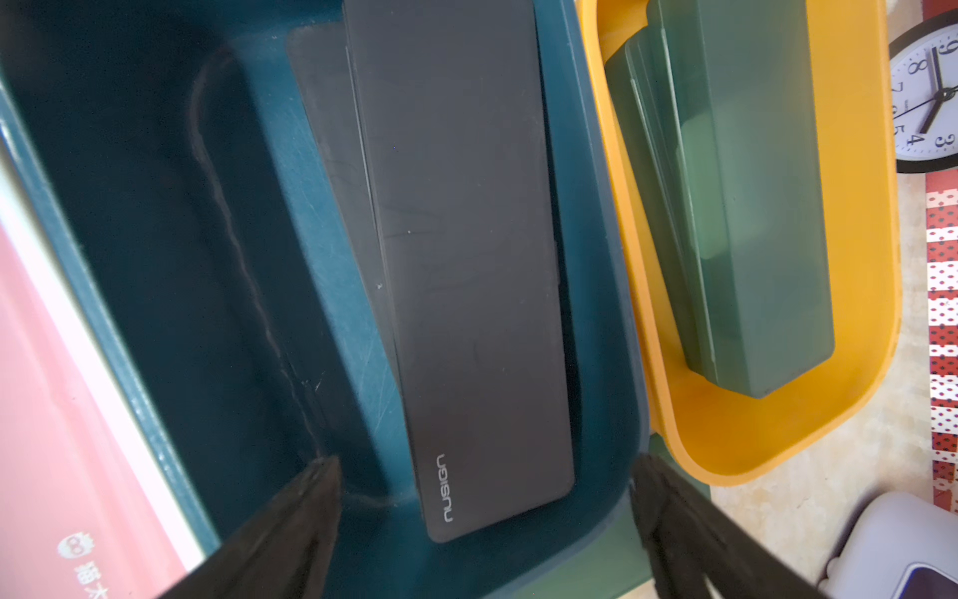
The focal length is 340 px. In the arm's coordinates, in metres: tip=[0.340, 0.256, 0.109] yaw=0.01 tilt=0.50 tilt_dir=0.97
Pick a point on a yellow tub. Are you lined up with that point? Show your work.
Yellow tub: at (730, 435)
Going straight down, the gripper lands at: (452, 422)
Error right in the image ~ 0.160 m
Error up in the image ~ -0.028 m
Image right, in the arm's axes = (cos(yaw), sin(yaw)) = (cos(0.01), sin(0.01)) = (1.000, 0.010)
Image up, in the arm's axes = (-sin(yaw), cos(yaw)) = (-0.010, 1.000)
Move = error right * image right + error up * image up = 0.160 * (1.000, 0.010) + (-0.028) * (-0.010, 1.000) = (0.160, -0.026) m
Goal = tip + move = (0.340, 0.256) + (0.160, -0.026) = (0.500, 0.230) m
Length of the move = sqrt(0.160**2 + (-0.026)**2) = 0.162 m
Lined up (within 0.02 m)? 0.162 >= 0.02, so no
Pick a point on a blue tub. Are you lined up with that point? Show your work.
Blue tub: at (157, 134)
Going straight down, the gripper lands at: (452, 422)
Error right in the image ~ -0.109 m
Error up in the image ~ 0.106 m
Image right, in the arm's axes = (cos(yaw), sin(yaw)) = (cos(0.01), sin(0.01)) = (1.000, 0.010)
Image up, in the arm's axes = (-sin(yaw), cos(yaw)) = (-0.010, 1.000)
Move = error right * image right + error up * image up = -0.109 * (1.000, 0.010) + 0.106 * (-0.010, 1.000) = (-0.110, 0.105) m
Goal = tip + move = (0.340, 0.256) + (-0.110, 0.105) = (0.230, 0.361) m
Length of the move = sqrt((-0.110)**2 + 0.105**2) = 0.152 m
Lined up (within 0.02 m)? 0.152 >= 0.02, so no
